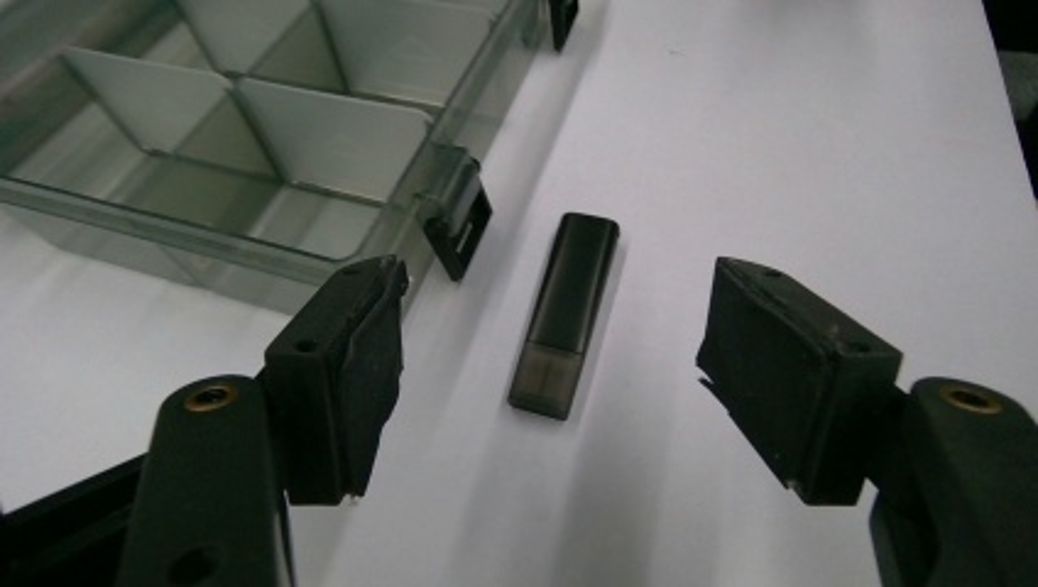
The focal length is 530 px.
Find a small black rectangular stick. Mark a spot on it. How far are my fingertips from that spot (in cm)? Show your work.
Where the fingertips would meet: at (566, 303), depth ≈ 11.2 cm
Small black rectangular stick: at (564, 316), depth ≈ 14.4 cm
Ahead = object depth − fingertip depth = 14.4 − 11.2 = 3.2 cm
Right of the fingertips ≈ 0.2 cm
Down from the fingertips ≈ 0.4 cm
Distance = √(ahead² + right² + down²) = √(3.2² + 0.2² + 0.4²) = 3.2 cm
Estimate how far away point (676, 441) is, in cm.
13.3
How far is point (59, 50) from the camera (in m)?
0.163
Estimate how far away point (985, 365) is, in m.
0.140
